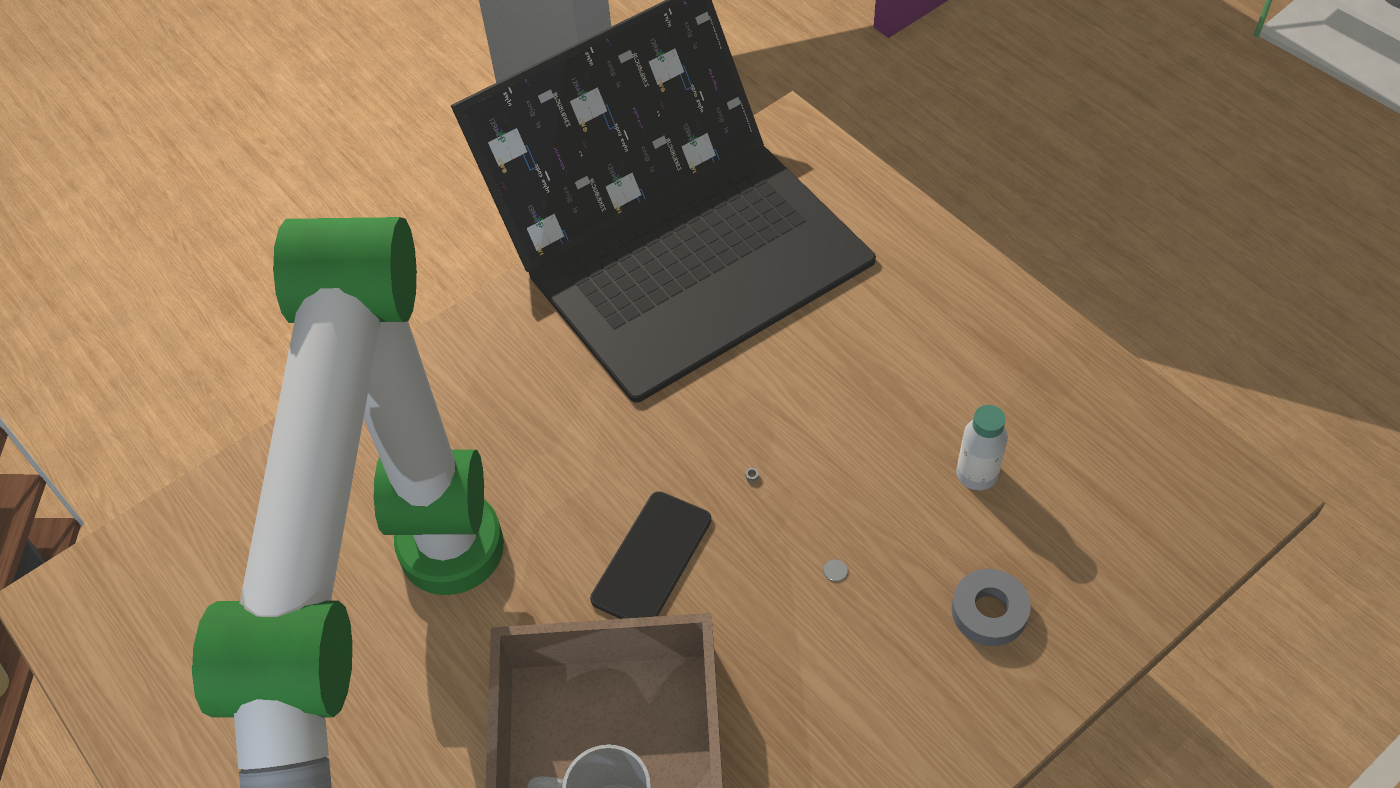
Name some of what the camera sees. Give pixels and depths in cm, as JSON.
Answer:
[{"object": "coin", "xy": [835, 570], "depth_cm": 138.9}, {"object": "bottle", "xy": [982, 448], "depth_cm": 137.7}]

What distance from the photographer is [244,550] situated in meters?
1.430

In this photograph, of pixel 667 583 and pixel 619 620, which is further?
pixel 667 583

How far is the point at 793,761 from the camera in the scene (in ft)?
4.209

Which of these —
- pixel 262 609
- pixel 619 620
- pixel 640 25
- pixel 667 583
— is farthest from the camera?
pixel 640 25

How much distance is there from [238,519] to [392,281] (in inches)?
20.87

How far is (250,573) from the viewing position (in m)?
0.983

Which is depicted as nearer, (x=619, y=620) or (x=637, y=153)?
(x=619, y=620)

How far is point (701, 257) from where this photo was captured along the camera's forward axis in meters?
1.609

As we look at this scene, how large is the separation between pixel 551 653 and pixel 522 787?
12.2cm

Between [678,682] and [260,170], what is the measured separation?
72.14 inches

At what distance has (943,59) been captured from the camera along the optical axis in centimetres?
289.5

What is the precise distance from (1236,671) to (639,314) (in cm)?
114.3

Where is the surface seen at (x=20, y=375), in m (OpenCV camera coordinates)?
(-1.206, -0.033, 2.528)

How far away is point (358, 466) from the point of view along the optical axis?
1.482 m

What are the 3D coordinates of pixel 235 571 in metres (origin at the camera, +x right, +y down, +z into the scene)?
(-0.462, 0.177, 1.417)

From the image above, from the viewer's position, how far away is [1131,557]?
1386 millimetres

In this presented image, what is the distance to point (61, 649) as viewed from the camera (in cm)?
137.6
